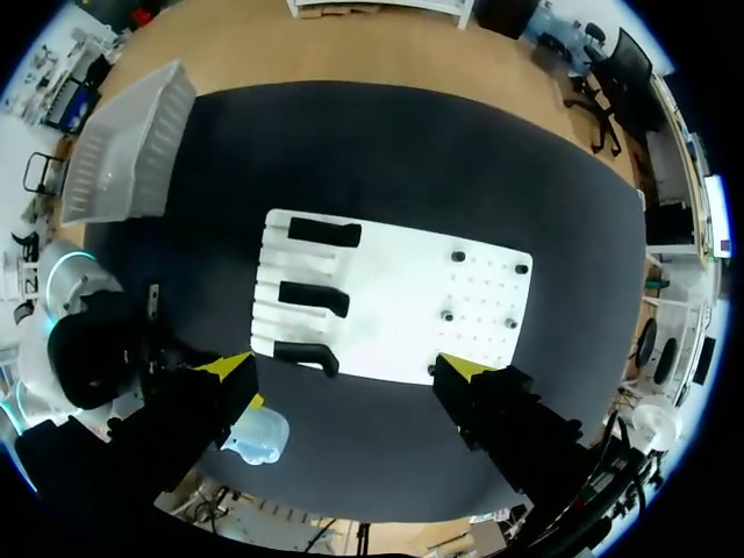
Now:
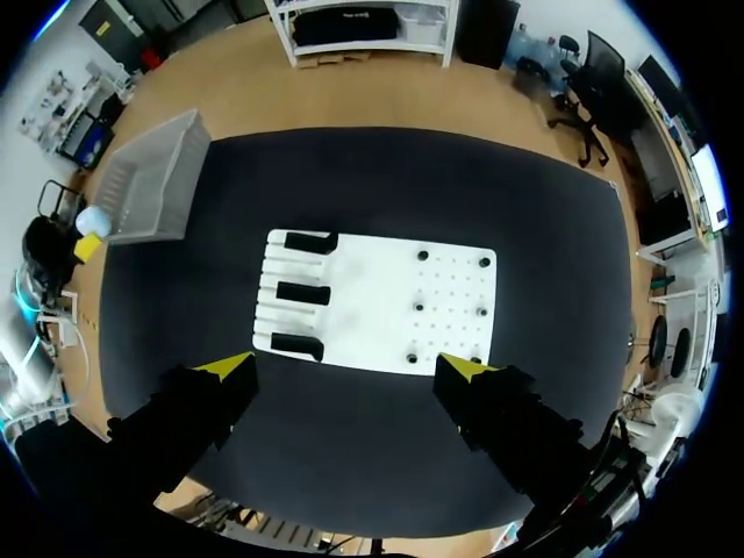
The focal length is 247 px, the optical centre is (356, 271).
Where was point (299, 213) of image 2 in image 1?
[304, 189]
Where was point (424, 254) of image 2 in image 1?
[461, 254]
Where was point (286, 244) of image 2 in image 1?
[291, 232]
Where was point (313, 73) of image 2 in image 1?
[316, 24]
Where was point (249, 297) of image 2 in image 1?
[244, 291]
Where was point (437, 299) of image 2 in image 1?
[467, 307]
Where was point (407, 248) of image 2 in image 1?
[441, 246]
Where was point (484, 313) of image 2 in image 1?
[514, 325]
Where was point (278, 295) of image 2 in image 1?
[281, 298]
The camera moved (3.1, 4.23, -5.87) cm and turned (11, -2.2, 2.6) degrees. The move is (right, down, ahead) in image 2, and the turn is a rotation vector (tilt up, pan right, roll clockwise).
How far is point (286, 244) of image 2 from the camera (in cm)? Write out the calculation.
Match in image 1: (291, 232)
Lens distortion: small
Without the rotation = (291, 232) rotated by (-11, 2.2, -2.6) degrees = (301, 283)
Shift in y = 283 − 244 = 39 px
Pixels from centre = 283 − 271 = 12 px
Depth = (focal length × move down − pixels from centre × move ahead) ÷ shift = (247 × 4.23 − 12 × (-5.87)) ÷ 39 = (1044.81 − (-70.44)) ÷ 39 = 1115.25 ÷ 39 = 28.6 cm
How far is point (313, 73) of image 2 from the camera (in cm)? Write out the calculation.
Match in image 1: (316, 24)
Lens distortion: too large to triangulate
Depth ≈ 130.4 cm
